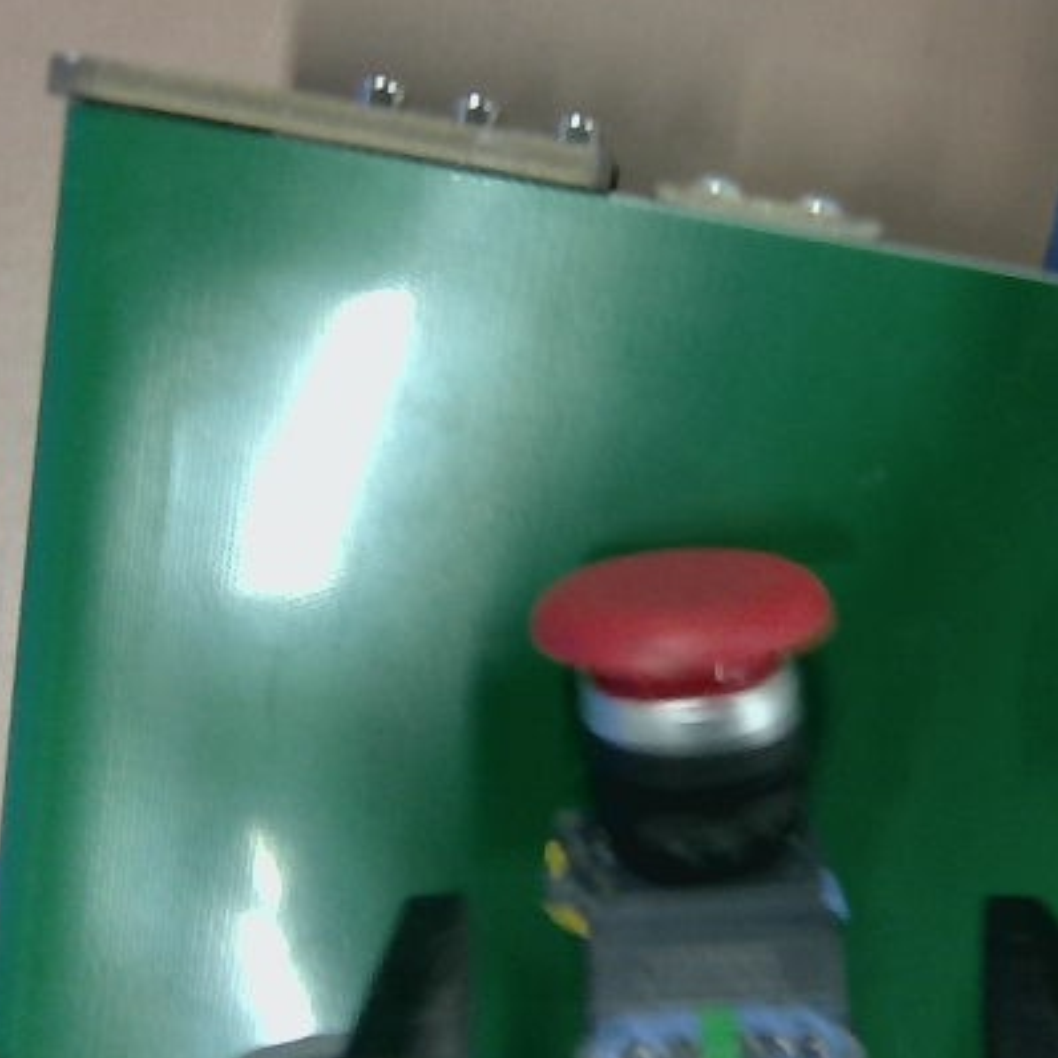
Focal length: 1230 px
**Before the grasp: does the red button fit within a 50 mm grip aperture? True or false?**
True.

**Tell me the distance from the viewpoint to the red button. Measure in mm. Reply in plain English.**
166 mm from the camera.

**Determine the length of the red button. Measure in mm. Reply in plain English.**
Maybe 43 mm.

